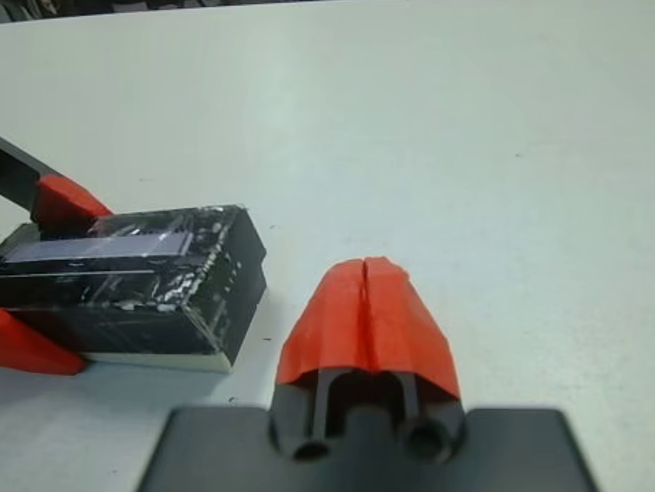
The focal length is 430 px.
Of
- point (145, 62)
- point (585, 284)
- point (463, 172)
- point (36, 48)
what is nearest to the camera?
point (585, 284)

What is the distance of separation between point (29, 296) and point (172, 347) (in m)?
0.048

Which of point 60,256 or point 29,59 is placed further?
point 29,59

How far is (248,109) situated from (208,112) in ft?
0.091

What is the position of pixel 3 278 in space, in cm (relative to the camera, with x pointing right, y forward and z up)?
(-10.9, 15.2, -1.2)

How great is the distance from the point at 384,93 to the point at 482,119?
0.071 m

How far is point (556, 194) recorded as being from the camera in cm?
19.1

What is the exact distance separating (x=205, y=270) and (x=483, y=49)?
0.966 ft

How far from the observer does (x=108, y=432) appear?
13.1 cm

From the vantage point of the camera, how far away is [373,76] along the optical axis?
1.041ft

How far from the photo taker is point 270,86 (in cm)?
32.5

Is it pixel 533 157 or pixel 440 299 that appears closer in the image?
pixel 440 299

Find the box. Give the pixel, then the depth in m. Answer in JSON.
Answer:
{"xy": [164, 357], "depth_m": 0.141}

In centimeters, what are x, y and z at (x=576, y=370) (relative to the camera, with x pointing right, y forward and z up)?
(7.7, 12.3, -3.8)

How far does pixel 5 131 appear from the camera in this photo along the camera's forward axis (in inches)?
12.84

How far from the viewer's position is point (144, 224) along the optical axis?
0.157 meters

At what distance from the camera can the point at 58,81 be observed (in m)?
0.393

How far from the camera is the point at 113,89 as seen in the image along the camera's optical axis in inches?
14.14
